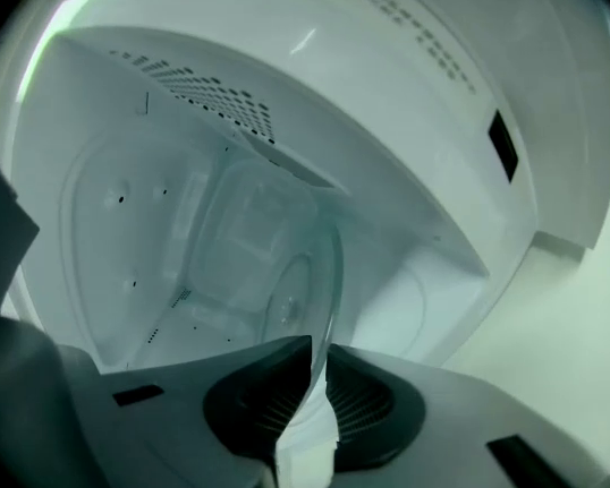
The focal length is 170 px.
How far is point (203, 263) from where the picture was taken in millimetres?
293

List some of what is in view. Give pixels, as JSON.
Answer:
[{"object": "plate", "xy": [302, 285]}]

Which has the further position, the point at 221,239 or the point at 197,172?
the point at 221,239

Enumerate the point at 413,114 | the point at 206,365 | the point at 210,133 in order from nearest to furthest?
the point at 413,114
the point at 206,365
the point at 210,133

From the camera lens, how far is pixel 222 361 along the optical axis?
6.4 centimetres

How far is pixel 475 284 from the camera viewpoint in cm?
5.2

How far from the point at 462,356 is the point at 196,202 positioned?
0.334m

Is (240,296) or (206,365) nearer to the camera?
(206,365)

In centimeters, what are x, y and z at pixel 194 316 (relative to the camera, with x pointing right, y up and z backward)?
(-21.0, -13.1, -28.0)

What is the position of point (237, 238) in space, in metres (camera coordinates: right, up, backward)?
(-0.115, 0.010, -0.287)

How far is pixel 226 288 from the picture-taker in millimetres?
315

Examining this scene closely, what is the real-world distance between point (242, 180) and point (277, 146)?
7.44 inches

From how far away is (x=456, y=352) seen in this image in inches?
2.96

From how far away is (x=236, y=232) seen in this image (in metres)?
0.284

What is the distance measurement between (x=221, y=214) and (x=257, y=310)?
0.201 m

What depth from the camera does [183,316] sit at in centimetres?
26.4

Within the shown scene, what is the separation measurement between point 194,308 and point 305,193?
0.967 feet

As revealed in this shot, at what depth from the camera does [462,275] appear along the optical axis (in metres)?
0.059
